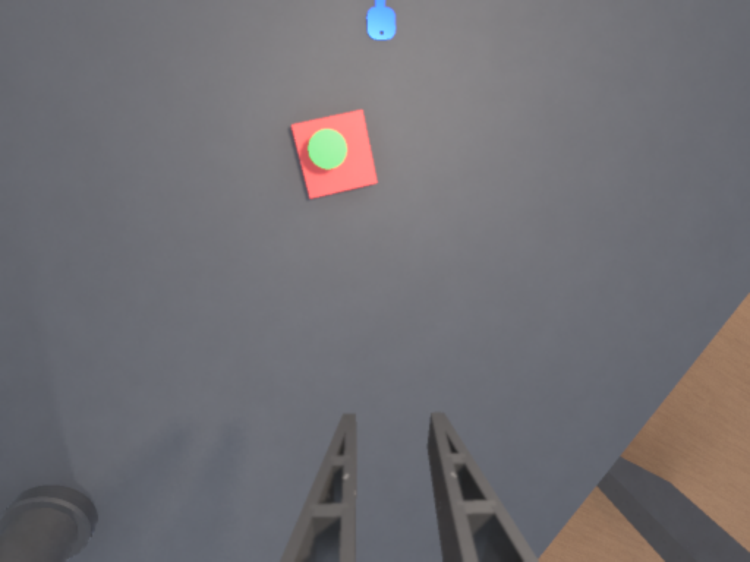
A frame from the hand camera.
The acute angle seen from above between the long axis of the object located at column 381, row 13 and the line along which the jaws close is 87°.
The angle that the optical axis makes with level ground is 71°.
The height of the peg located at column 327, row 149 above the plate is 0.03 m.
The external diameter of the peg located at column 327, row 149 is 0.03 m.
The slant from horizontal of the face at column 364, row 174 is 0°.
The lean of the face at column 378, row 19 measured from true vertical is 90°.
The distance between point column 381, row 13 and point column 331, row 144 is 0.13 m.
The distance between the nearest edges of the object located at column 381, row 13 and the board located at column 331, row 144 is 0.06 m.
